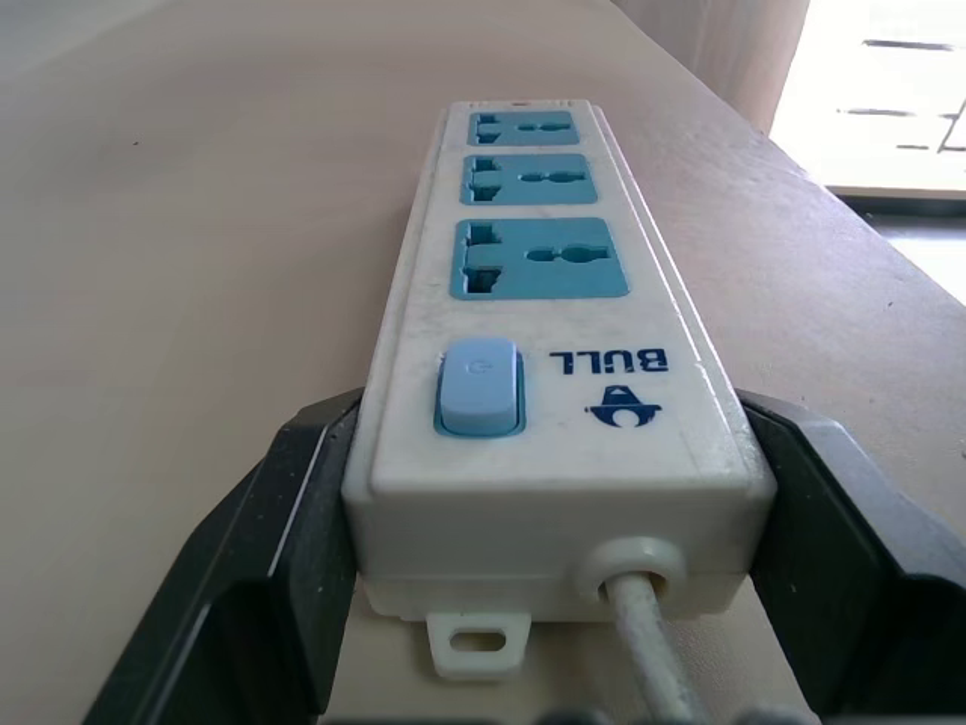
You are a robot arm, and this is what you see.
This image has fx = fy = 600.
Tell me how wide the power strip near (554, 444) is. About 2.3 in.
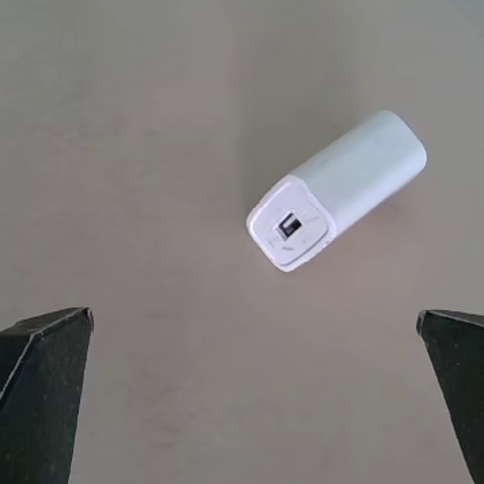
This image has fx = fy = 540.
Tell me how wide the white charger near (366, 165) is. About 0.9 in.
